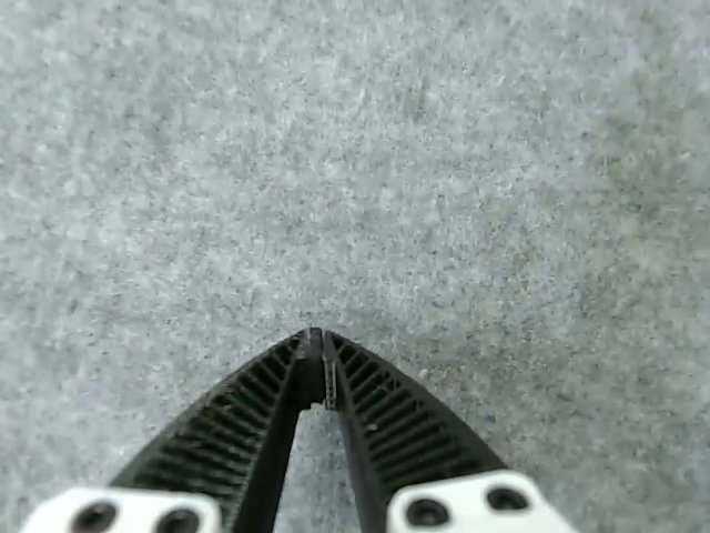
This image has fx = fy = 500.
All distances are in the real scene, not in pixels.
Q: Give me the direct distance from the spot at pixel (215, 370) to the spot at pixel (537, 220).
A: ~97 mm
Q: Compute the depth of the spot at pixel (27, 38) in camera coordinates.
A: ~155 mm
Q: Which is more close to camera, the spot at pixel (163, 23) or the spot at pixel (259, 410)?
A: the spot at pixel (259, 410)
Q: Find the distance between the spot at pixel (215, 370) and the camera.
A: ~139 mm
Q: Distance of the spot at pixel (452, 164) from the lens?
A: ~142 mm
Q: Distance from the spot at pixel (521, 254) to the spot at pixel (163, 23)?
A: ~125 mm
